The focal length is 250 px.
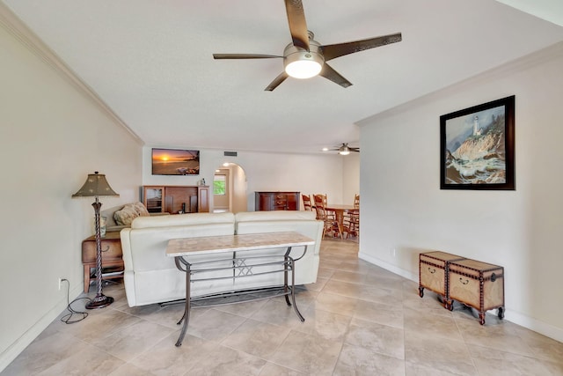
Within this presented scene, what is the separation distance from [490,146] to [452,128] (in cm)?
48

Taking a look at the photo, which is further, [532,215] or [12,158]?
[532,215]

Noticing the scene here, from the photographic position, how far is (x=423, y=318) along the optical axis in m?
2.47

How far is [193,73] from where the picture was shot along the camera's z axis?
8.49ft

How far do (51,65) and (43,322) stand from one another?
2.27 metres

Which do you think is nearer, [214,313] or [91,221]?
[214,313]

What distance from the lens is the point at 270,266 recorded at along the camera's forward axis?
2.97 metres

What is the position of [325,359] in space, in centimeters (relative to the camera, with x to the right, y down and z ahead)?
(32, 126, 186)

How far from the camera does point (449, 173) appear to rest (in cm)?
299

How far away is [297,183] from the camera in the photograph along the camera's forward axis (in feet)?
28.2

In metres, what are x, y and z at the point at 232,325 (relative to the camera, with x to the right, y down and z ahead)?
(-0.45, 1.26, 2.32)

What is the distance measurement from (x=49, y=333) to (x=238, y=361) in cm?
168

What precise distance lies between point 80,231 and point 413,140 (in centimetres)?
435

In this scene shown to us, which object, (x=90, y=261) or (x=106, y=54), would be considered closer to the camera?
(x=106, y=54)

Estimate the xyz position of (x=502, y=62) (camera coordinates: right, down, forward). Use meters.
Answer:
(2.02, -1.15, 2.31)

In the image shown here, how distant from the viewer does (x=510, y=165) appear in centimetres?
241

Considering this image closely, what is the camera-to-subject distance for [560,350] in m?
1.99

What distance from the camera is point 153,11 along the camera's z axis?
1.66 metres

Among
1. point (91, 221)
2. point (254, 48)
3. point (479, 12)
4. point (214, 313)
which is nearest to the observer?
point (479, 12)

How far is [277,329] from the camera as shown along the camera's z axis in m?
2.26

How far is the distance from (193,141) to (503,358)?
6460 millimetres

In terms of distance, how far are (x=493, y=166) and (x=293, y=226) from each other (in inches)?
84.3

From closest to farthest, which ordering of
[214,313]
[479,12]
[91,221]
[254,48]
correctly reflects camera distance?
[479,12]
[254,48]
[214,313]
[91,221]
